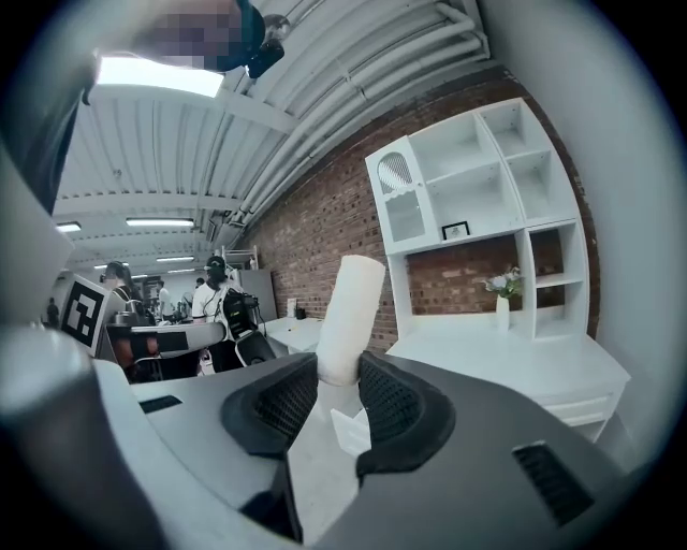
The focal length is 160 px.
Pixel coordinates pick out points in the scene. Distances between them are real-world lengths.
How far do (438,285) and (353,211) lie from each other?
3.036 ft

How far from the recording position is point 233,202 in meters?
2.486

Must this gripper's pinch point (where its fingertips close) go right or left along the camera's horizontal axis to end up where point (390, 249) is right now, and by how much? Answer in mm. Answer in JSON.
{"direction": "right", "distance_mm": 279}

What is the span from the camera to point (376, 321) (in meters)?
1.327

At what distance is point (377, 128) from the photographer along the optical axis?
1.147m

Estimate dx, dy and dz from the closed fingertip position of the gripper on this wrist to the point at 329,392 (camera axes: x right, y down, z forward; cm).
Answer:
(-8.9, 91.2, 99.3)

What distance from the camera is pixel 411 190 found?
0.757 m

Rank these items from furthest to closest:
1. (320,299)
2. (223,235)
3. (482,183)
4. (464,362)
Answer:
(223,235)
(320,299)
(482,183)
(464,362)

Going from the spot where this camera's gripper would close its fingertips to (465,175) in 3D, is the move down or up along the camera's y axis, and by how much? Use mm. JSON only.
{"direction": "up", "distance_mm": 526}

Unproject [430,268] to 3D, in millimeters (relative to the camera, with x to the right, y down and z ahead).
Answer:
(606, -17, 1011)

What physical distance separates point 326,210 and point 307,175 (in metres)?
0.616

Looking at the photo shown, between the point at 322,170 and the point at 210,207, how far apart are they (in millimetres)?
2068

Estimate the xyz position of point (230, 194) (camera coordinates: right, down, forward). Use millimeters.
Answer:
(-1935, -1319, 2356)

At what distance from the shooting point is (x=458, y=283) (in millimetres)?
896

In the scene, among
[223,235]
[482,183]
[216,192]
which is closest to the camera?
[482,183]

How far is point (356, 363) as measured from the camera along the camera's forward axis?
0.333 ft

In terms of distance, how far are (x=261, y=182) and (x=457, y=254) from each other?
7.083 feet

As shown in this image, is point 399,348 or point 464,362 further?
point 399,348

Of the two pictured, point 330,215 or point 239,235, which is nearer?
point 330,215

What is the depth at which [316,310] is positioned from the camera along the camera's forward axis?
1847mm

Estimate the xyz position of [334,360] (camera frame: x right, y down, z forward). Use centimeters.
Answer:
(-0.5, 6.0, 10.0)

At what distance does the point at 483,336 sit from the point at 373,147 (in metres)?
1.591

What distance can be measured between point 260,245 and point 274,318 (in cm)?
135.8

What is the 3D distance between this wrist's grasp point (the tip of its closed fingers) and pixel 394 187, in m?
0.930

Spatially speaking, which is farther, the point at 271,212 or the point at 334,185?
the point at 271,212

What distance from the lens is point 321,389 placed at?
1.062m

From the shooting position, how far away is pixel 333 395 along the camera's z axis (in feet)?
3.671
